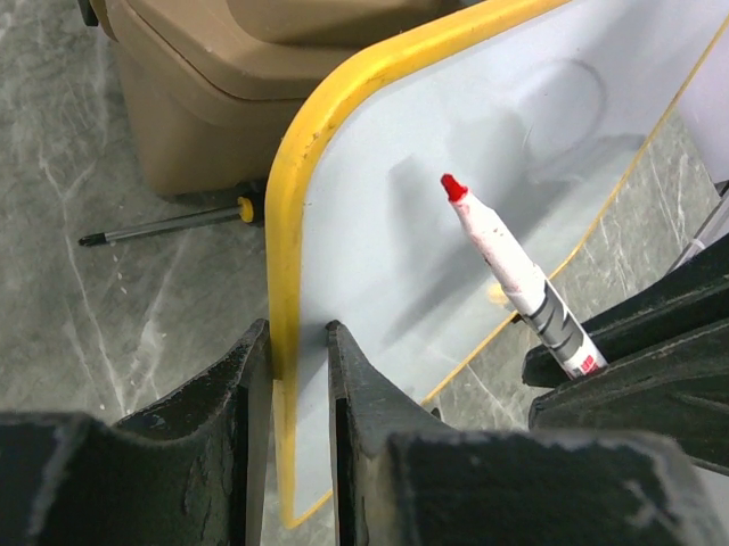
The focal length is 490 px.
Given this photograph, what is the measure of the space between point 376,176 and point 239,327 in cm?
21.9

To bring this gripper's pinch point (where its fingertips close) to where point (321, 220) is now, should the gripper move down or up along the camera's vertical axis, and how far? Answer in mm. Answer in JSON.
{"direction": "up", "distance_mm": 31}

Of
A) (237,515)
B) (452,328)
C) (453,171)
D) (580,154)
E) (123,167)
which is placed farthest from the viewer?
(123,167)

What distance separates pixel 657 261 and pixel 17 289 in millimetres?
631

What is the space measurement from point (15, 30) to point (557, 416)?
341 millimetres

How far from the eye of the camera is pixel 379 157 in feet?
0.385

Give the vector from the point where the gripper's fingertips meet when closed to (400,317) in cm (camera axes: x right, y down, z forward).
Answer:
(3.2, -0.1, 4.2)

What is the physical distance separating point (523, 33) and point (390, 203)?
55mm

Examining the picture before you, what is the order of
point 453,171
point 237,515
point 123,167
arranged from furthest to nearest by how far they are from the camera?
1. point 123,167
2. point 453,171
3. point 237,515

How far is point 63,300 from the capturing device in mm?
261

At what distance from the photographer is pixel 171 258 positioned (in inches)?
11.70

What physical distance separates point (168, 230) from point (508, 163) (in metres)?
0.212

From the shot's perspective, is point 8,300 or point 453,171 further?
point 8,300

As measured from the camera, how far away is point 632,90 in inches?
9.19

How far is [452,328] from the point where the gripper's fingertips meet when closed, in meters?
0.133

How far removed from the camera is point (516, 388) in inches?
17.25

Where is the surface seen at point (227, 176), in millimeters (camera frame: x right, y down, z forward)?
(-80, -56, 280)

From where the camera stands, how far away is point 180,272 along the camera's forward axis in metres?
0.299

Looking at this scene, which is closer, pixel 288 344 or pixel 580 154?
pixel 288 344

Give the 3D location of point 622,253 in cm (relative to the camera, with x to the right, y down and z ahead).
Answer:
(28.1, -2.2, 55.9)

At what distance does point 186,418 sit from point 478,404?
1.212 feet

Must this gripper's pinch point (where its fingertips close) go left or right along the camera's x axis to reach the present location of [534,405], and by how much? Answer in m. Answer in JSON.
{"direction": "right", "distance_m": 0.067}

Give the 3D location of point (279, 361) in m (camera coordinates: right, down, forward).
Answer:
(-0.024, 0.025, 0.138)

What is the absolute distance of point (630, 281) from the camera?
55.9 centimetres

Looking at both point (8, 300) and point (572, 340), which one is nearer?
point (572, 340)

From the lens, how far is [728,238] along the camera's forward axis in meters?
0.131

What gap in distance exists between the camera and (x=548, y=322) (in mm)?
123
